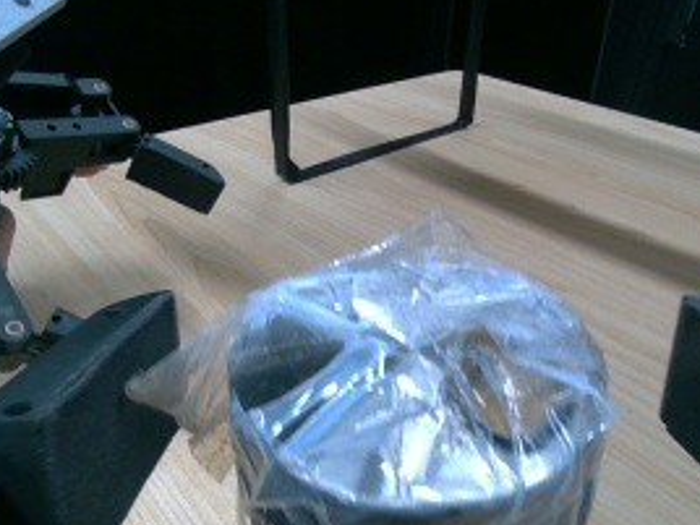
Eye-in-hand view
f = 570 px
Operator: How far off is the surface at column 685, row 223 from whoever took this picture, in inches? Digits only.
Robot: 13.8
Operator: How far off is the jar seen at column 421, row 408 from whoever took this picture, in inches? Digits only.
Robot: 2.8
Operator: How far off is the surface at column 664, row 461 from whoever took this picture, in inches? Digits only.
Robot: 7.6
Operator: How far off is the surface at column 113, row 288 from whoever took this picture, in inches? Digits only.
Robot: 11.2
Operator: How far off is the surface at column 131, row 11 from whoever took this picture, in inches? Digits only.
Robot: 41.0
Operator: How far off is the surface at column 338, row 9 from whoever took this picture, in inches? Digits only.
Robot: 51.0
